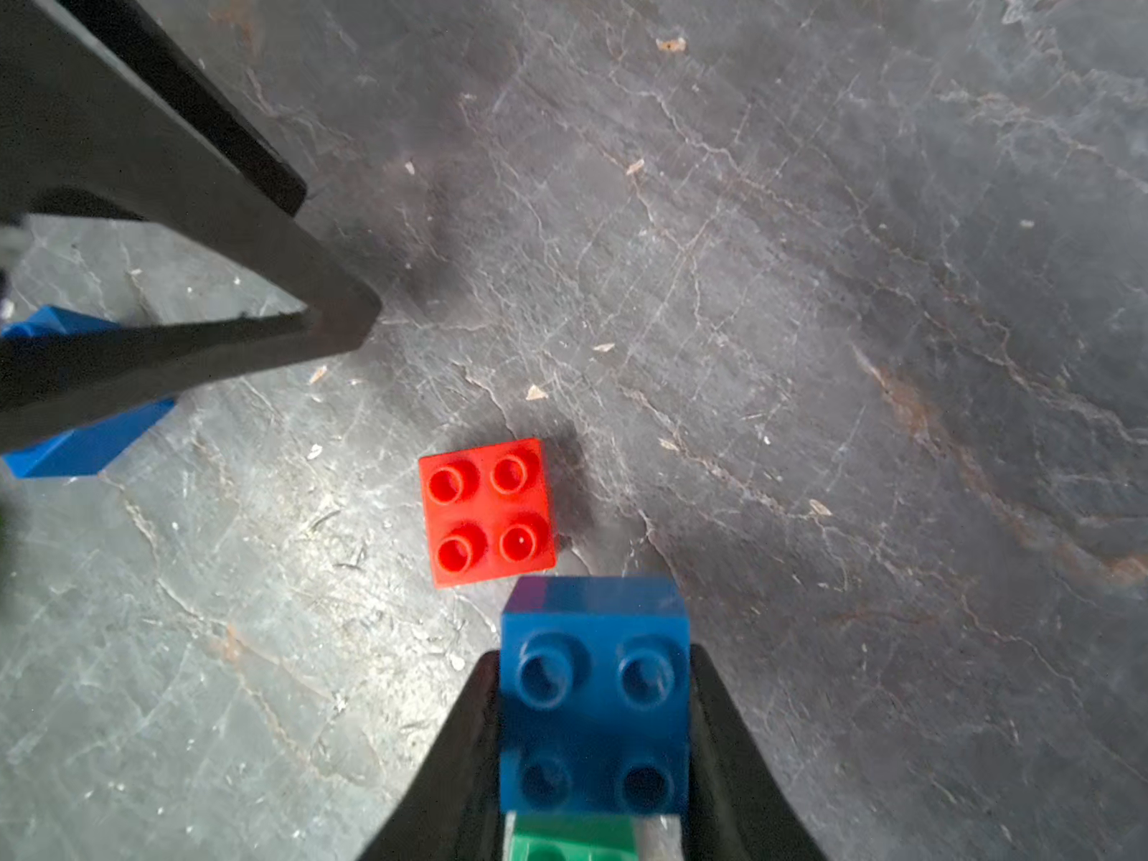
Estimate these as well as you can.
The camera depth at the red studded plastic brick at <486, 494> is 12.5 centimeters.
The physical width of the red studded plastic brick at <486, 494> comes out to 3.2 centimeters.
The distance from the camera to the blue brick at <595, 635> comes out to 8.1 centimeters.
